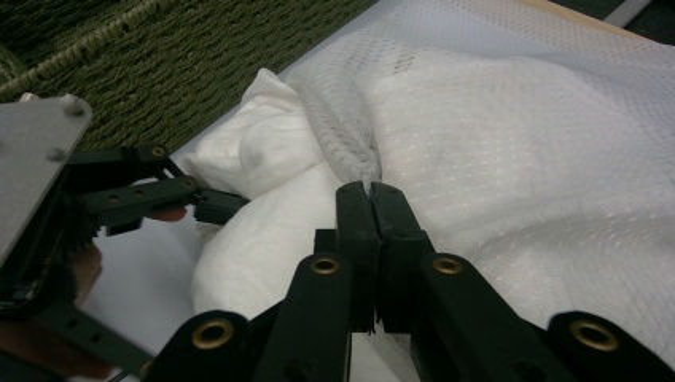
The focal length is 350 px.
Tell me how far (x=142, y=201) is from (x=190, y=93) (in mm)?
165

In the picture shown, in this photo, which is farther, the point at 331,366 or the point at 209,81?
the point at 209,81

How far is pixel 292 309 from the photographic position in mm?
60

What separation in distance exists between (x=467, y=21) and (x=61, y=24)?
0.468m

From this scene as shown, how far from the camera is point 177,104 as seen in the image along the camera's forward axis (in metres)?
0.290

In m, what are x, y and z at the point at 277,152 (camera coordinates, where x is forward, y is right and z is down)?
(0.179, -0.031, -0.020)

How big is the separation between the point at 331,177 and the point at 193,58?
0.602ft

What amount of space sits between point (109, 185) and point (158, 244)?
0.376 feet

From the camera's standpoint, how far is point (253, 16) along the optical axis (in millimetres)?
295

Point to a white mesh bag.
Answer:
[508,144]

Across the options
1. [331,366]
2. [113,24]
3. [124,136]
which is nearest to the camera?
[331,366]

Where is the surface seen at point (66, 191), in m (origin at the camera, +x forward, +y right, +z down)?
(0.155, -0.123, 0.001)

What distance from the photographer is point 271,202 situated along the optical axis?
17.0 centimetres

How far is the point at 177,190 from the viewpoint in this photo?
6.66 inches

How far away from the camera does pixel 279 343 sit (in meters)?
0.053

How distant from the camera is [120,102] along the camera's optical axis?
0.255m

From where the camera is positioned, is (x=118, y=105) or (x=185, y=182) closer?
(x=185, y=182)

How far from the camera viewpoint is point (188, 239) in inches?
10.72
